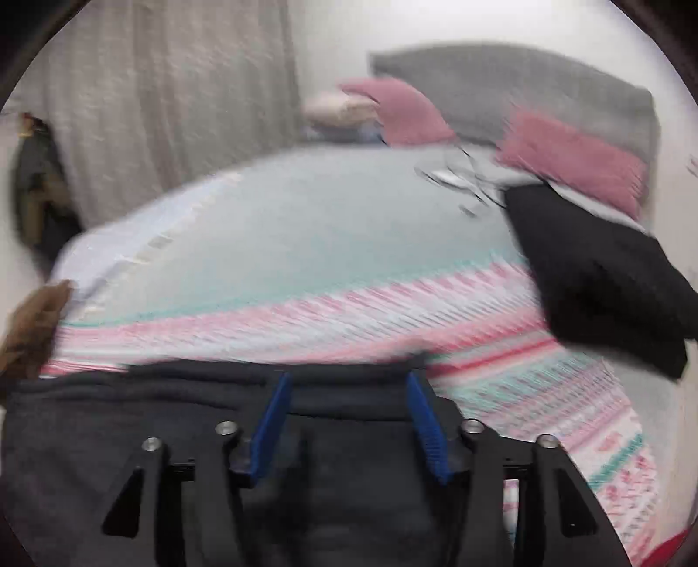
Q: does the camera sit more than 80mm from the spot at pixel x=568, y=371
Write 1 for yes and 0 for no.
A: 1
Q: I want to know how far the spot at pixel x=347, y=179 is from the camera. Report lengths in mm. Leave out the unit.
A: 714
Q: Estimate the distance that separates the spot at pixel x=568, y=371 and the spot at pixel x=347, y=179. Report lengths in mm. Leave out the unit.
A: 711
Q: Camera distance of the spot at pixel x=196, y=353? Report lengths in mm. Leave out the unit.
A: 265
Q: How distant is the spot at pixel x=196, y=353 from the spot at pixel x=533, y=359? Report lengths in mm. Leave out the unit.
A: 352
